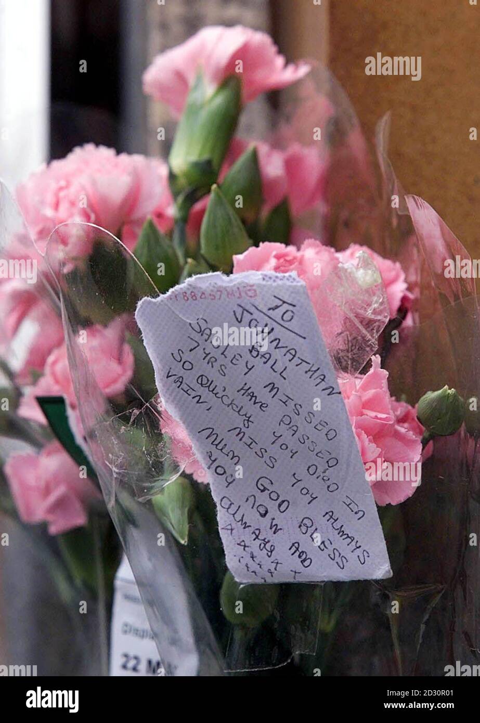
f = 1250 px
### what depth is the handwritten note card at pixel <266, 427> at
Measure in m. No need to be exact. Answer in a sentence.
Looking through the camera, the handwritten note card at pixel <266, 427> is about 0.42 metres away.

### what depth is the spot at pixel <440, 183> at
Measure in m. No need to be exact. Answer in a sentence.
Looking through the camera, the spot at pixel <440, 183> is about 0.53 metres away.

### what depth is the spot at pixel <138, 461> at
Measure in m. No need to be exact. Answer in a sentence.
Looking through the camera, the spot at pixel <138, 461> is about 0.43 metres away.

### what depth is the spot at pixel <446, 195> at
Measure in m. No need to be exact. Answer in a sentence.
Looking through the camera, the spot at pixel <446, 195> is about 0.53 metres away.

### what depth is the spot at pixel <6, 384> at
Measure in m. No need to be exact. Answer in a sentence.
Looking through the camera, the spot at pixel <6, 384> is about 0.54 metres away.

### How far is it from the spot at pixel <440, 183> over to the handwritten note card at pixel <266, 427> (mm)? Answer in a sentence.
Going straight from the spot at pixel <440, 183> to the handwritten note card at pixel <266, 427> covers 170 millimetres.

